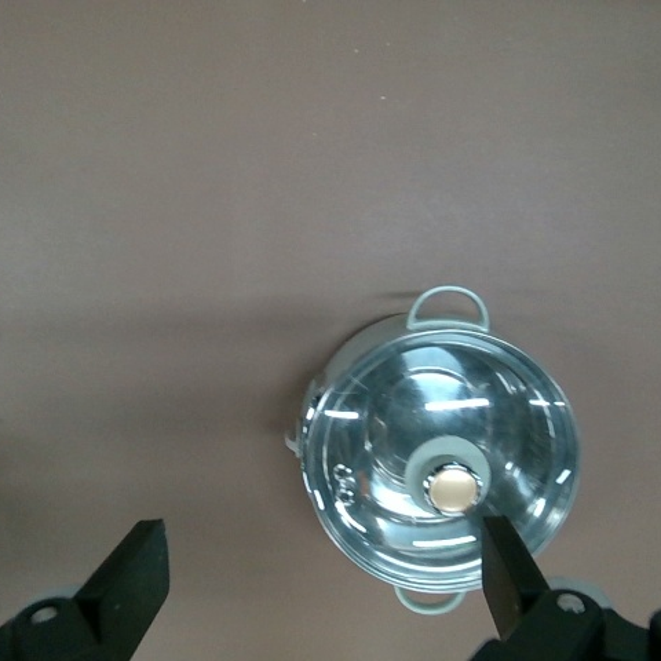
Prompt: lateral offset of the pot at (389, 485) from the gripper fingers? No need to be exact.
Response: right: 45 millimeters

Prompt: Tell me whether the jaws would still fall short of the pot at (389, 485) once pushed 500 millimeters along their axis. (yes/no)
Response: no

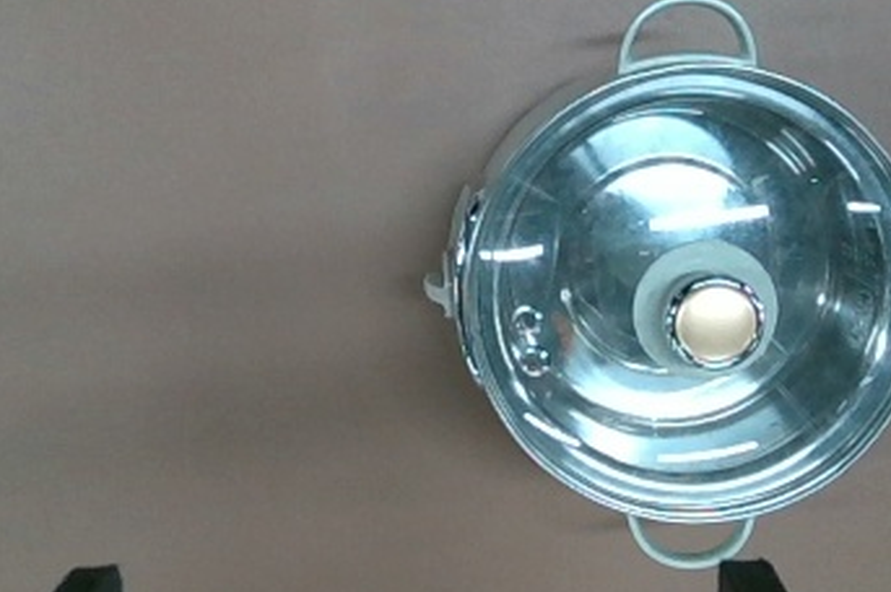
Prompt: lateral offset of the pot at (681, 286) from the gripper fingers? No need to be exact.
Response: right: 105 millimeters

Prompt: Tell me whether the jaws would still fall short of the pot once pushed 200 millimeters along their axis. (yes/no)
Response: yes

